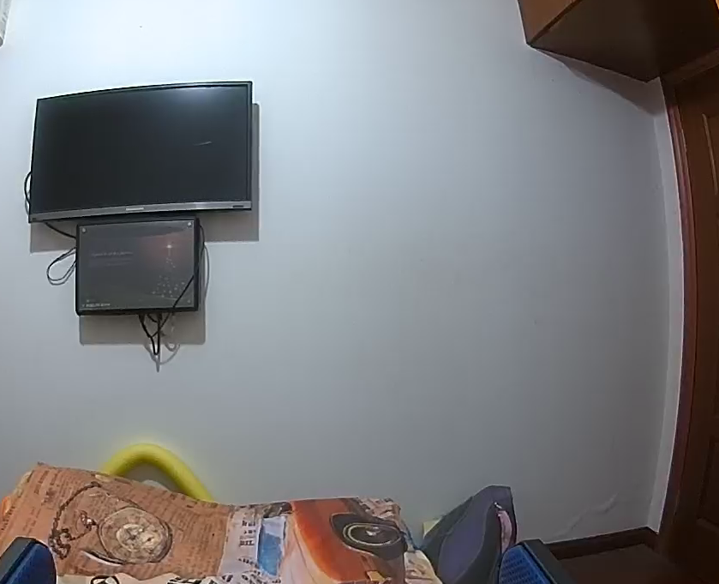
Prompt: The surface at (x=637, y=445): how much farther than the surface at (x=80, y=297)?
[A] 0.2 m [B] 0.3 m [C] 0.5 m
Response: C

